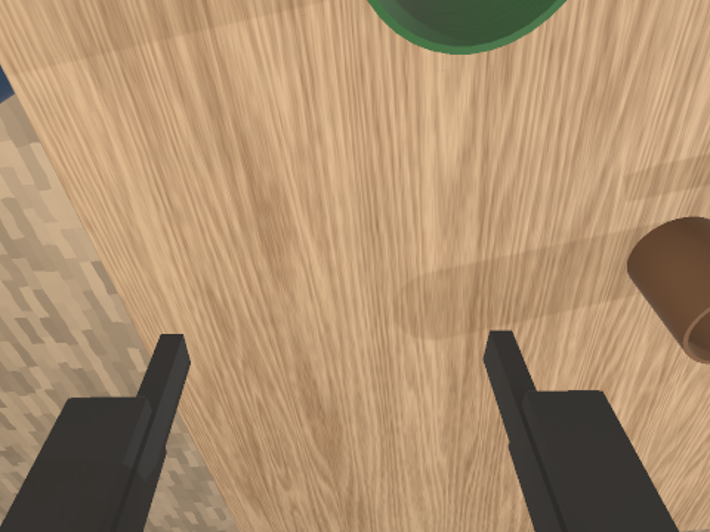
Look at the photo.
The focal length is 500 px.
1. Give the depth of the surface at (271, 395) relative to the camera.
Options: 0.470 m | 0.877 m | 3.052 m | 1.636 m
0.470 m
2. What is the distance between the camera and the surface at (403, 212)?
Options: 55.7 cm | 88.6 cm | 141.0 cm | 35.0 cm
35.0 cm
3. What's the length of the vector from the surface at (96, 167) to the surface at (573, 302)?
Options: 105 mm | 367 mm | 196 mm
367 mm
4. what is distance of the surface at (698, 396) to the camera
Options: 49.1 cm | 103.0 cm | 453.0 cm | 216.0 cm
49.1 cm
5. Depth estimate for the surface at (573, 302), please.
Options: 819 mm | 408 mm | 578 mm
408 mm
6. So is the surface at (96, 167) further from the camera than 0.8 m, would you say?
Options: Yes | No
No
